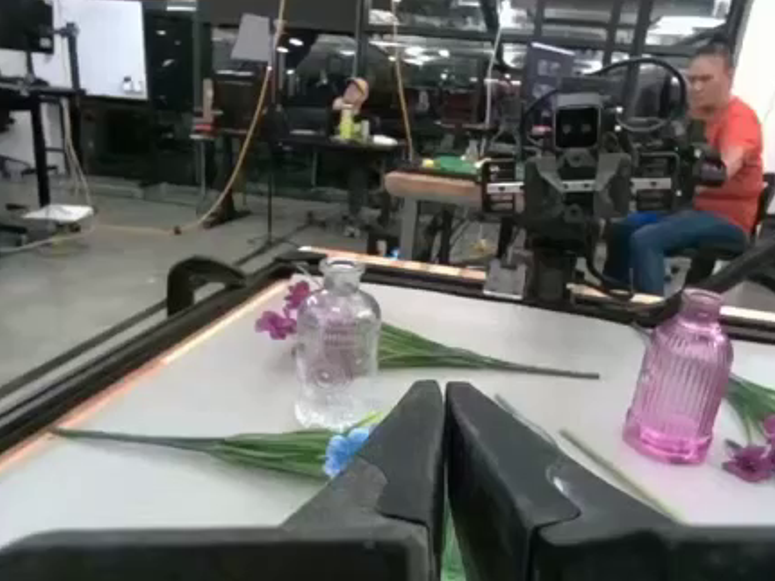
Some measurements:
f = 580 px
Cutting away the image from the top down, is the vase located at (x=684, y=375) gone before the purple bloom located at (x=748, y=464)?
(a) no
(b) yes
(b) yes

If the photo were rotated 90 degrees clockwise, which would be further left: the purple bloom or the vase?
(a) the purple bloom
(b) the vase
(a) the purple bloom

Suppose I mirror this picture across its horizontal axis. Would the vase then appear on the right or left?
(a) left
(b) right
(b) right

